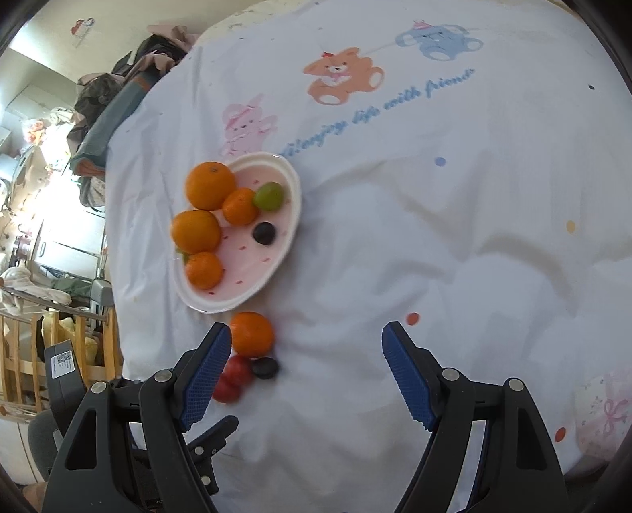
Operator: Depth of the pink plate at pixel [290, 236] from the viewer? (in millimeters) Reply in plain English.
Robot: Roughly 214 mm.
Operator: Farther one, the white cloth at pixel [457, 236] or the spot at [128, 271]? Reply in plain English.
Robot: The more distant is the spot at [128, 271].
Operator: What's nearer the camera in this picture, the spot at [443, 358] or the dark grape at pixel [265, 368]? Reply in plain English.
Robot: The spot at [443, 358] is nearer.
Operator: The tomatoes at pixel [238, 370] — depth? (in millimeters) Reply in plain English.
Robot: Somewhere near 203 mm.
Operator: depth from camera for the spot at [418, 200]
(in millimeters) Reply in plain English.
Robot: Roughly 188 mm from the viewpoint.
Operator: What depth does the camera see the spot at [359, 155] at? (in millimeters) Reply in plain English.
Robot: The spot at [359, 155] sits about 226 mm away.
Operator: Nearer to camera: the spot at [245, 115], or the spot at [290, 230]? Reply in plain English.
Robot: The spot at [290, 230] is nearer.
